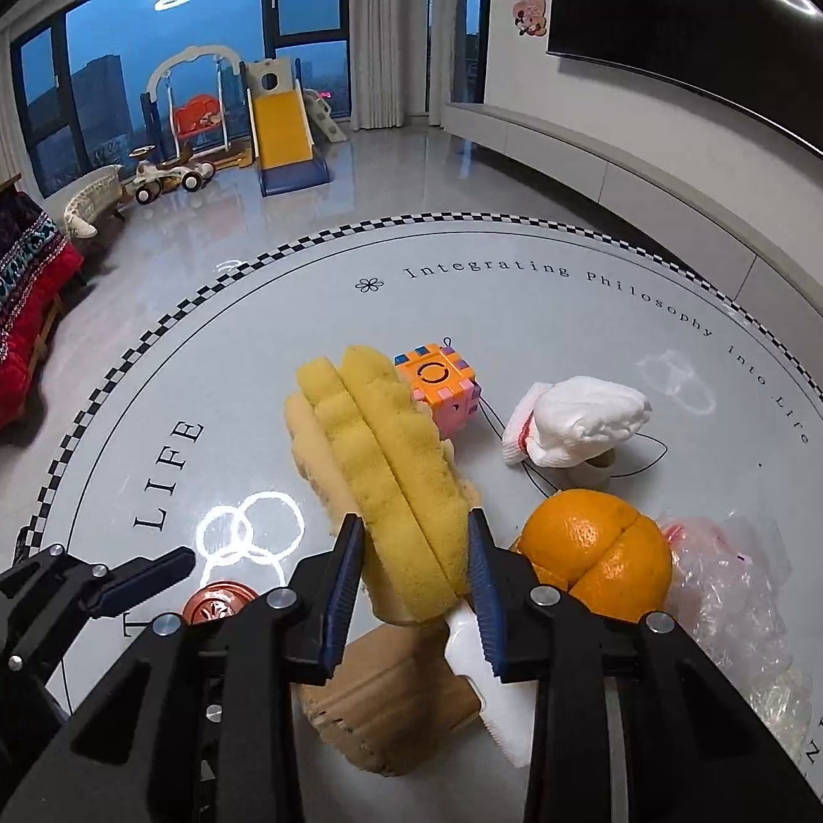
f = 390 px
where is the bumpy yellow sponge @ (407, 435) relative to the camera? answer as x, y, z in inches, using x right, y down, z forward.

(-0.1, 0.1, 5.0)

